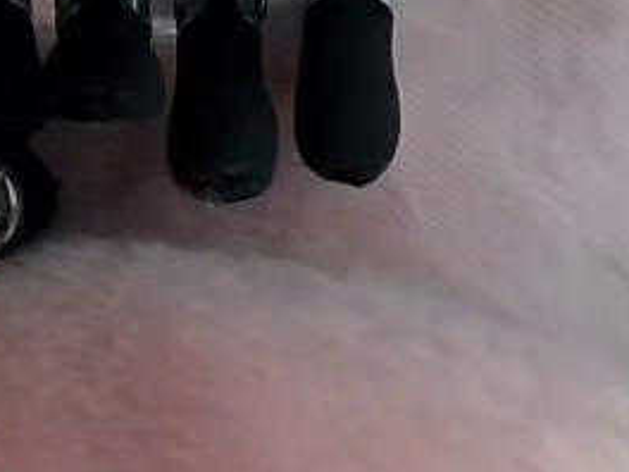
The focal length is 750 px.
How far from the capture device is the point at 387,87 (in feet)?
0.406

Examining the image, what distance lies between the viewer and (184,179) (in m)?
0.096

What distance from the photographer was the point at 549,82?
0.163m

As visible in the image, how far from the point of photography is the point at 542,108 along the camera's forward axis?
0.539ft

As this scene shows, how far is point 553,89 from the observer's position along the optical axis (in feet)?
0.534

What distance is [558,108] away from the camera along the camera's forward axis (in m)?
0.164
